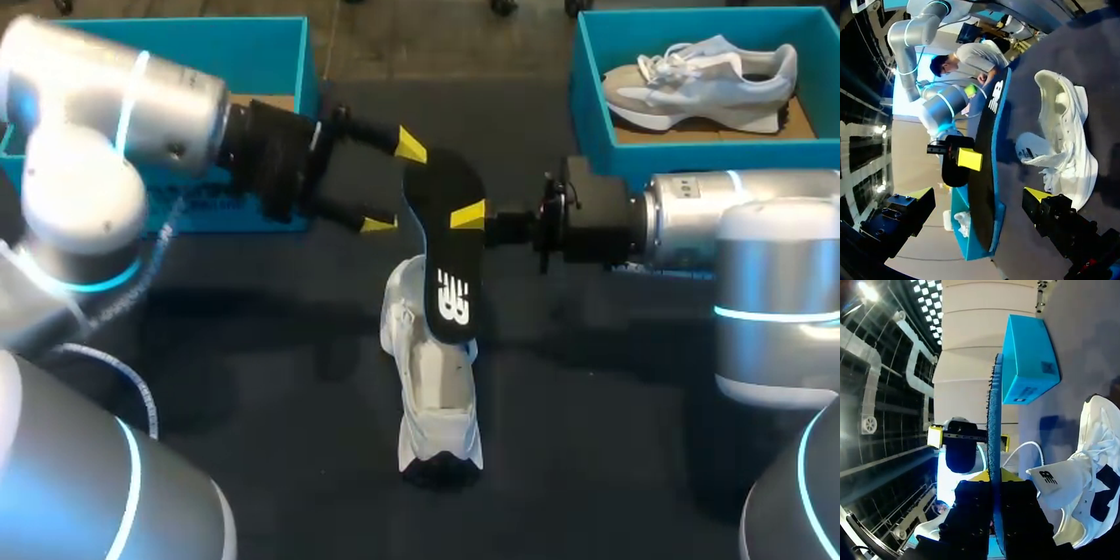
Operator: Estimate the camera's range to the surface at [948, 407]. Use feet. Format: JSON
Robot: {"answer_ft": 6.2}
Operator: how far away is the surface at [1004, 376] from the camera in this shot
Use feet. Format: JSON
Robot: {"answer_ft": 2.2}
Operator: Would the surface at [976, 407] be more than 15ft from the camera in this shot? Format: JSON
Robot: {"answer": false}
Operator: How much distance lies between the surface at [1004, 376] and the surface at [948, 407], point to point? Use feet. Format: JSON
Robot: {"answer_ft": 4.5}
